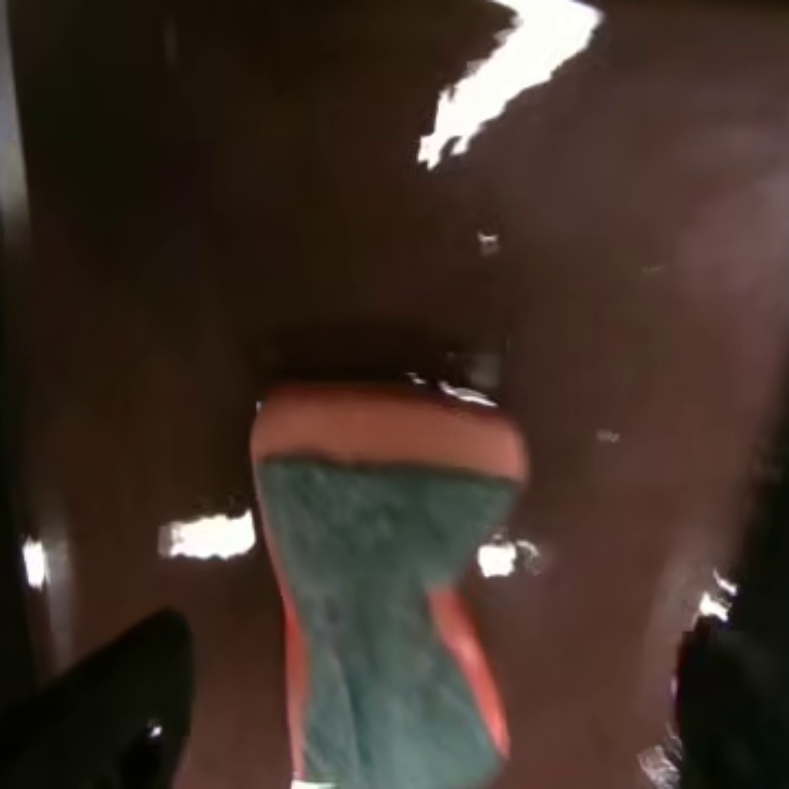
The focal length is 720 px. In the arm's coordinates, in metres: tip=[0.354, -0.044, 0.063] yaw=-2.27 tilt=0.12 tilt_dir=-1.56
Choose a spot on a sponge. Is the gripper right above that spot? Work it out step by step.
Sponge: pixel (382, 557)
Where the gripper would land: (414, 489)
Offset right in the picture ≈ -0.006 m
Offset up in the picture ≈ -0.014 m
Picture right, in the arm's axes = (cos(yaw), sin(yaw)) = (cos(-2.27), sin(-2.27)) = (-0.644, -0.765)
Picture up, in the arm's axes = (-sin(yaw), cos(yaw)) = (0.765, -0.644)
Move = offset right × picture right + offset up × picture up = -0.006 × (-0.644, -0.765) + (-0.014) × (0.765, -0.644) = (-0.007, 0.014) m
Goal = tip + move = (0.354, -0.044) + (-0.007, 0.014) = (0.347, -0.030) m
Distance to move = √((-0.007)² + 0.014²) = 0.016 m
Lined up (within 0.02 m)? 0.016 < 0.02, so yes
